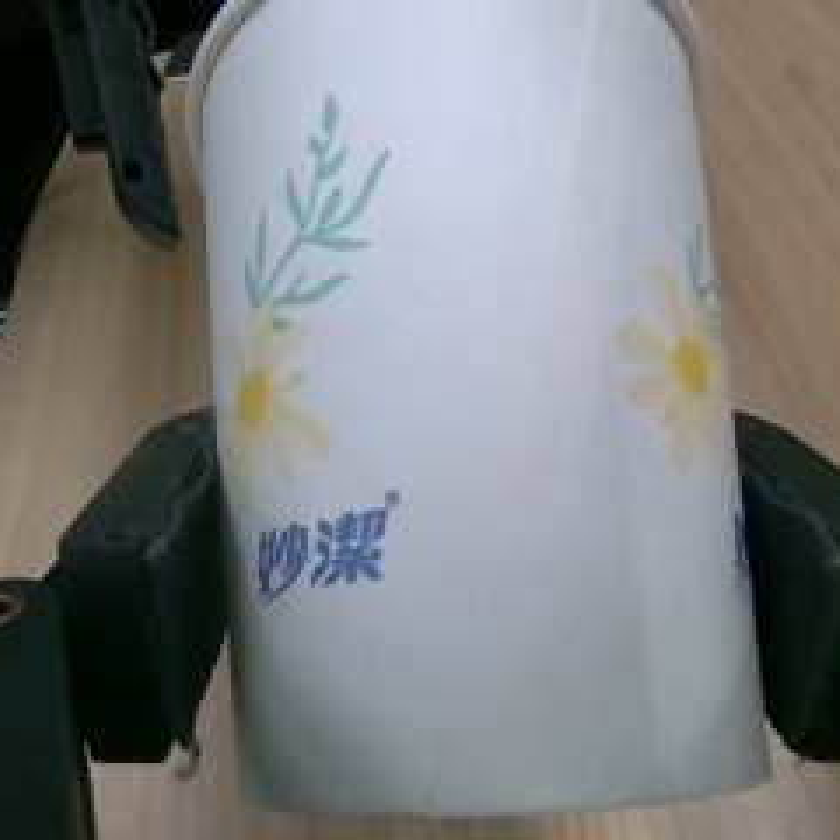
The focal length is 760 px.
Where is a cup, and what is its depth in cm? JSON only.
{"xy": [481, 404], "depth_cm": 6.5}
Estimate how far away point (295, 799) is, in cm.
6.9
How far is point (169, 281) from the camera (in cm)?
31.2
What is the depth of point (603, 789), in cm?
6.2
